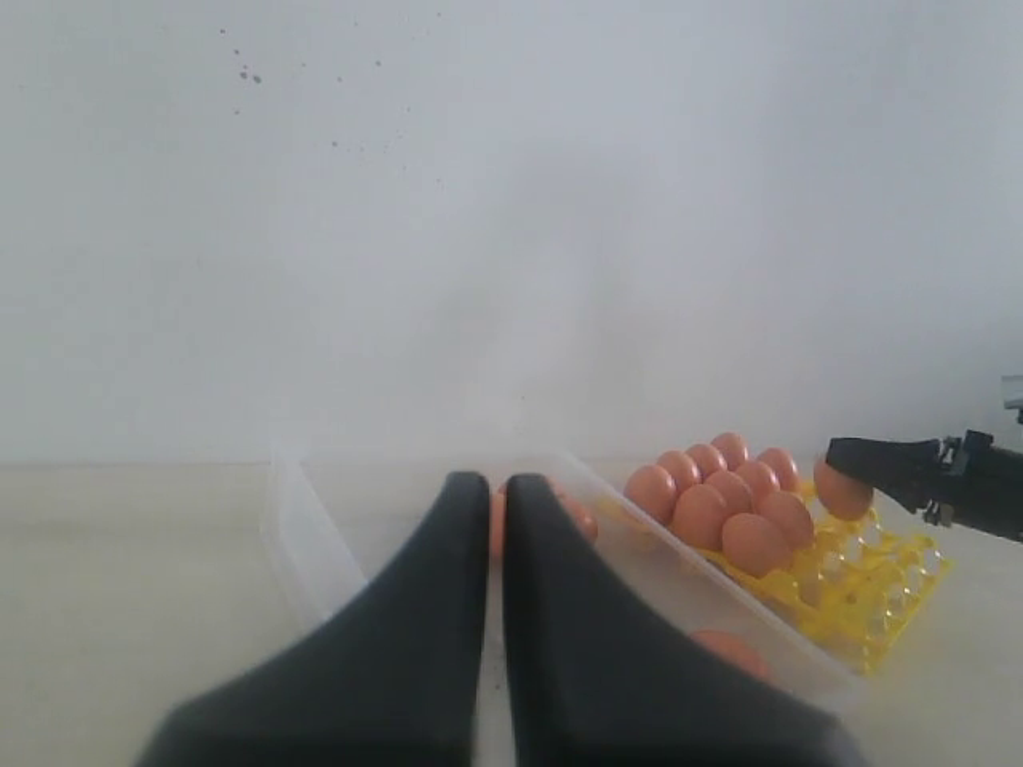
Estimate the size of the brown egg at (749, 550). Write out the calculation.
Real span ≈ 4.3 cm
Opposite edges: (735, 565), (775, 525)
Span in the image = √((775 − 735)² + (565 − 525)²) = 57 px
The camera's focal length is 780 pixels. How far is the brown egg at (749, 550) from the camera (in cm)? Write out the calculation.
Distance from the camera = focal length × real span ÷ span in the image = 780 × 4.3 ÷ 57 = 58.8 cm
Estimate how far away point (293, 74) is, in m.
0.573
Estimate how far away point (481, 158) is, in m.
0.636
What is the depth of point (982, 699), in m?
0.521
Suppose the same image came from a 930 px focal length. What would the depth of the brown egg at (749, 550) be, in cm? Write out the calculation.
Distance from the camera = focal length × real span ÷ span in the image = 930 × 4.3 ÷ 57 = 70.2 cm
